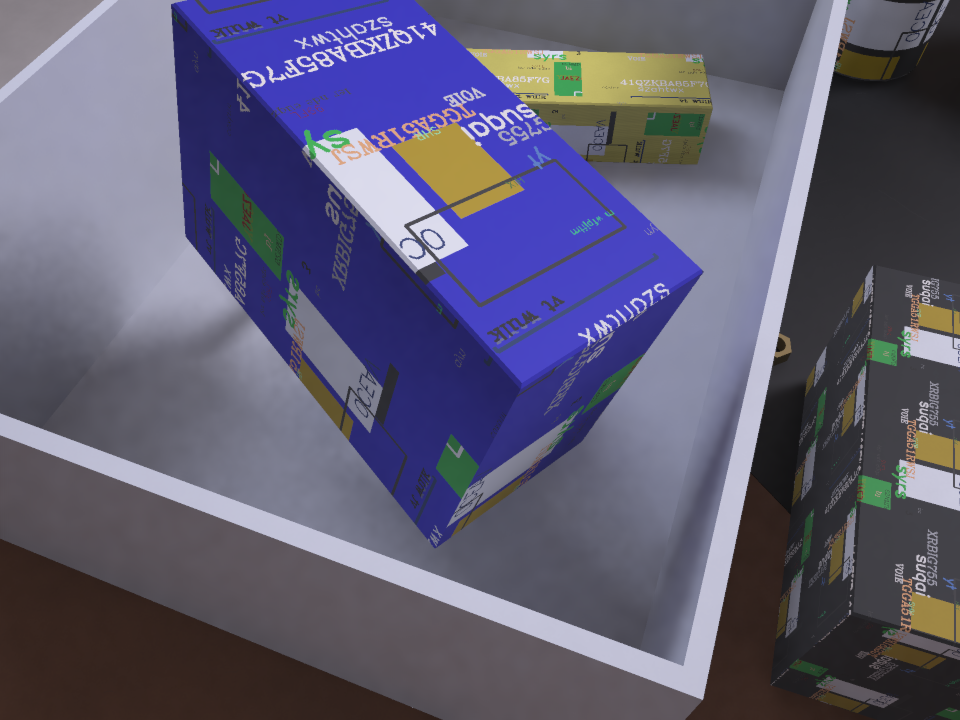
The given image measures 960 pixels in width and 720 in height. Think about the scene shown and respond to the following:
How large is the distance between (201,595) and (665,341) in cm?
21.3

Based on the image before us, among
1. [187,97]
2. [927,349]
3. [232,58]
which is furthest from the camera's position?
[927,349]

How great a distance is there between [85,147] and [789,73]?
360mm

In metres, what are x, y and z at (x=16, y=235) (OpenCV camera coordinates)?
(-0.166, -0.045, 0.291)

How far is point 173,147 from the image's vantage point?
0.359m

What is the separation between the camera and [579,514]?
1.013ft

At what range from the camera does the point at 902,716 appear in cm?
25.9

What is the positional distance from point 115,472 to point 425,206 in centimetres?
9.6

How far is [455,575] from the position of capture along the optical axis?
0.968ft

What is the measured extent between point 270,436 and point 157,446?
4.5 cm

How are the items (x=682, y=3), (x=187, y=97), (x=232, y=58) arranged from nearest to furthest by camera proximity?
(x=232, y=58)
(x=187, y=97)
(x=682, y=3)

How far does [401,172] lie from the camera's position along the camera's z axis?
201mm

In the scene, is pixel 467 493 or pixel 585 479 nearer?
pixel 467 493

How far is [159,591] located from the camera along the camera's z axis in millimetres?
274

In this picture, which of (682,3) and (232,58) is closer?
(232,58)

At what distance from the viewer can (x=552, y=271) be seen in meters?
0.194

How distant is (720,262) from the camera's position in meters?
0.384

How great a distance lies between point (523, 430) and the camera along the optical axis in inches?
8.09

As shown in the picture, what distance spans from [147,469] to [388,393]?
64 millimetres

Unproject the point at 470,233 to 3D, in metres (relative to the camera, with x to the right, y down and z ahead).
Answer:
(-0.002, -0.030, 0.195)

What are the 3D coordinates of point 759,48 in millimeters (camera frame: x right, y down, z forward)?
(153, -171, 445)

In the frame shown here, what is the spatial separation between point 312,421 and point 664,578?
152 millimetres
